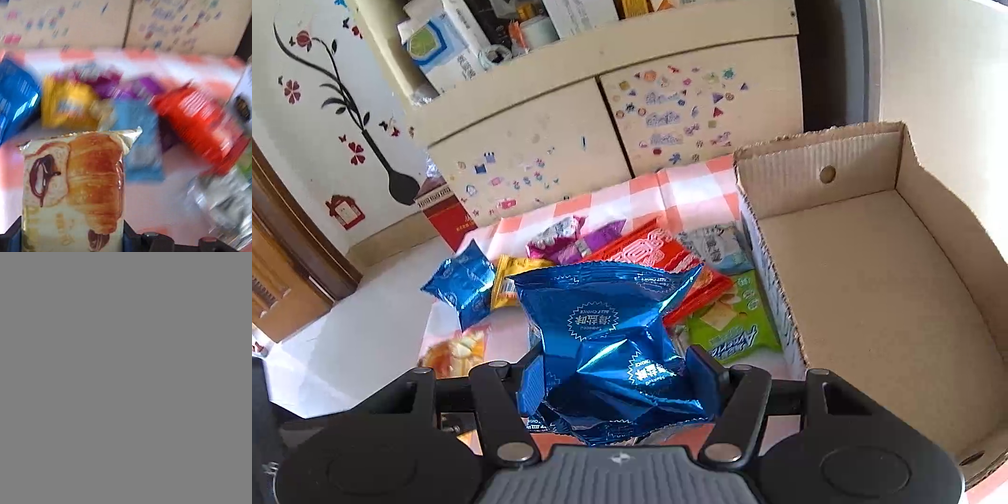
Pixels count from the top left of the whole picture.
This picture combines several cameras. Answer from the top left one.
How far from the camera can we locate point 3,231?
0.599 feet

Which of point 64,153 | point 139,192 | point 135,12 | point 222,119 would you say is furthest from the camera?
point 135,12

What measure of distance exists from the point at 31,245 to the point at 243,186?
0.202 m

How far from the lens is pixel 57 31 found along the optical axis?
399 millimetres

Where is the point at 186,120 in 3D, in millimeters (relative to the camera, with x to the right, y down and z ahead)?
(60, -6, 259)

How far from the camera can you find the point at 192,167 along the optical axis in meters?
0.278

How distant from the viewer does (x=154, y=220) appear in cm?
22.5

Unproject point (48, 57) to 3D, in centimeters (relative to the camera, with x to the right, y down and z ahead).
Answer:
(-11.6, -10.8, 39.1)

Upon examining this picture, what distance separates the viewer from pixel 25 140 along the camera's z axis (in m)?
0.253

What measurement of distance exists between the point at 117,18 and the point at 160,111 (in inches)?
8.79

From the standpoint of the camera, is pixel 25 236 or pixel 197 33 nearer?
pixel 25 236

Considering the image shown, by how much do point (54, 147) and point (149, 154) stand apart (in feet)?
0.461

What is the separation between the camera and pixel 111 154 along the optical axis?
0.433ft

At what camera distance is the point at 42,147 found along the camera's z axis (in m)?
0.131

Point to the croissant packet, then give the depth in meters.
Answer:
(75, 202), 0.113 meters

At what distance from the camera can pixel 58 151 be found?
12.9 cm

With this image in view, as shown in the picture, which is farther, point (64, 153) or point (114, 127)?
point (114, 127)

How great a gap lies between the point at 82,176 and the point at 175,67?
355 mm
